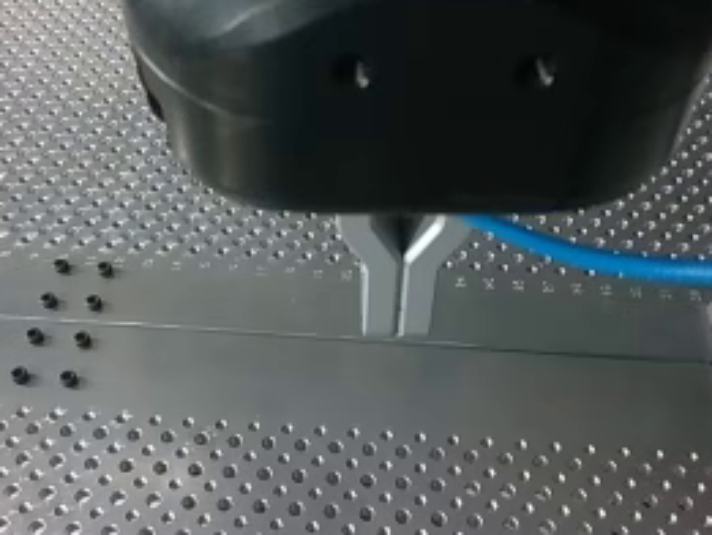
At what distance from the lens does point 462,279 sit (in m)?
0.580

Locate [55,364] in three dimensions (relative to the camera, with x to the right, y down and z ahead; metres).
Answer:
(-0.189, 0.061, 0.519)

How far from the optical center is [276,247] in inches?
23.36

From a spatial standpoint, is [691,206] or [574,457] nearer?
[574,457]

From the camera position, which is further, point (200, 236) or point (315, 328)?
point (200, 236)

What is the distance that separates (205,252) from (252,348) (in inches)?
3.59

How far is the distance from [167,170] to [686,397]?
40.3 centimetres

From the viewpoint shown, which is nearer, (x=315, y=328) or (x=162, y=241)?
(x=315, y=328)

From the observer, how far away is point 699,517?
0.470 m

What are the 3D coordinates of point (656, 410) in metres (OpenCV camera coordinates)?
(0.184, 0.088, 0.515)

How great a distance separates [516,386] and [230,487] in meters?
0.187

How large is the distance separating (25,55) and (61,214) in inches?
8.13

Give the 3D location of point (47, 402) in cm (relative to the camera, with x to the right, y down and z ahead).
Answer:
(-18.8, 8.2, 50.1)

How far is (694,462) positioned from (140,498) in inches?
12.66

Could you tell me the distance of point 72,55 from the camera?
2.408ft

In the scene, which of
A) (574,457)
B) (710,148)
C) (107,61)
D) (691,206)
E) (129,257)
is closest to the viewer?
(574,457)

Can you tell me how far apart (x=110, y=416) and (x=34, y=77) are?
35.5 centimetres

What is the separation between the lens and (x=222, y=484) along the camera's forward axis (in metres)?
0.471

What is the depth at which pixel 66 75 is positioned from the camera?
0.714 meters

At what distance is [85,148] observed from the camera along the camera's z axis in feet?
2.144

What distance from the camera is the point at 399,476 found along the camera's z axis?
1.571ft

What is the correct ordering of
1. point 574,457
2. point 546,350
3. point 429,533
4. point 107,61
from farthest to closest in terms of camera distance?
point 107,61
point 546,350
point 574,457
point 429,533

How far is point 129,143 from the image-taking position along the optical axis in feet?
2.166
